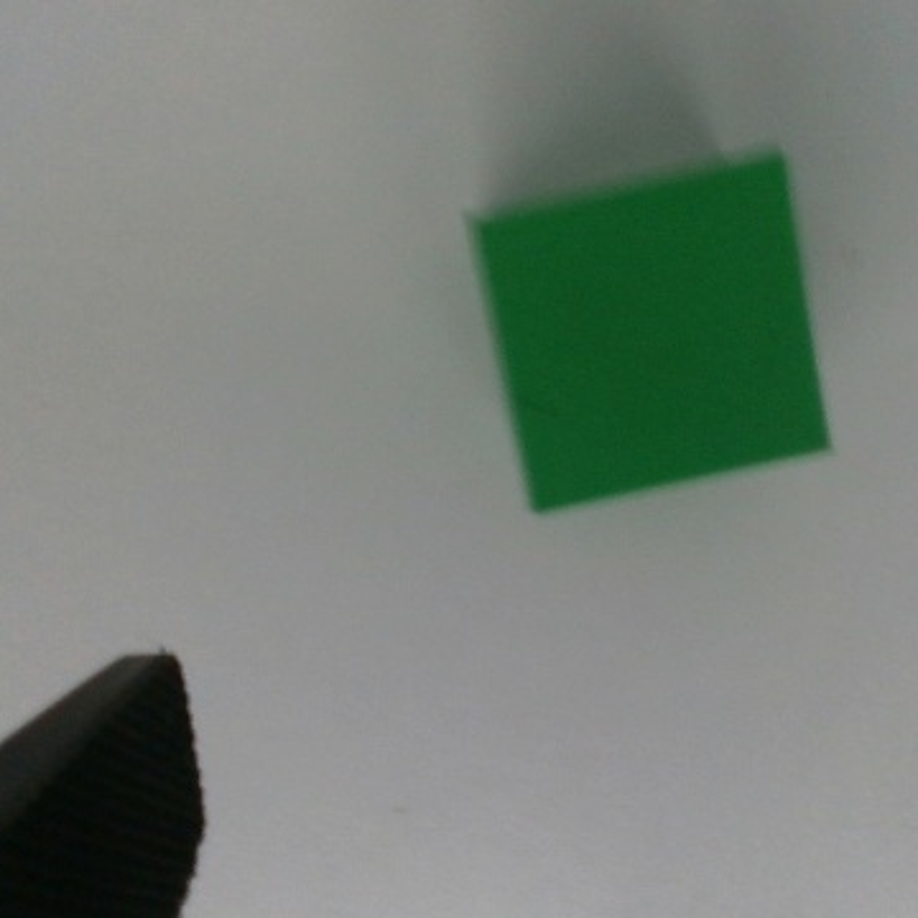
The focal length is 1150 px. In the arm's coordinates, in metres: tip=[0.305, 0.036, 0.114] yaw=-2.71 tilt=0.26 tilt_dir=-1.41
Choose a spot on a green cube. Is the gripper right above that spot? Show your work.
Green cube: at (654, 327)
Where the gripper would land: (543, 565)
Offset right in the image ≈ 0.014 m
Offset up in the image ≈ 0.047 m
Image right, in the arm's axes = (cos(yaw), sin(yaw)) = (cos(-2.71), sin(-2.71)) = (-0.908, -0.418)
Image up, in the arm's axes = (-sin(yaw), cos(yaw)) = (0.418, -0.908)
Move = offset right · image right + offset up · image up = 0.014 · (-0.908, -0.418) + 0.047 · (0.418, -0.908) = (0.007, -0.049) m
Target = tip + move = (0.305, 0.036) + (0.007, -0.049) = (0.312, -0.013) m
Length of the move = √(0.007² + (-0.049)²) = 0.049 m
Lined up (within 0.02 m)? 0.049 ≥ 0.02, so no
